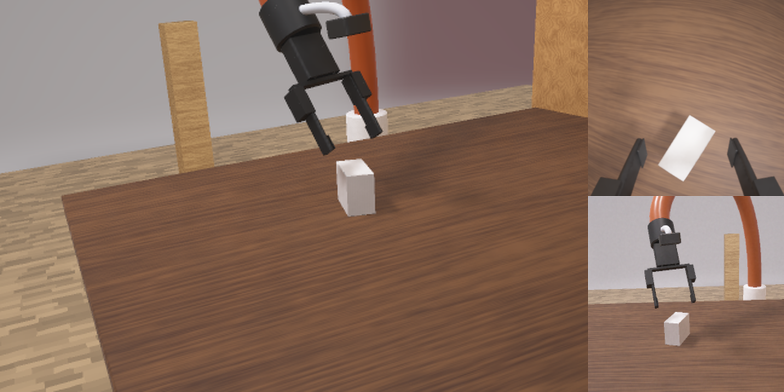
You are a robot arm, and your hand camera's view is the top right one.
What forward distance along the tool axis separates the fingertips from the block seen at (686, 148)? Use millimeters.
~26 mm
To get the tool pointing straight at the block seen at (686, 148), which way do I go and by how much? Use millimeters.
left by 1 mm, then down by 22 mm
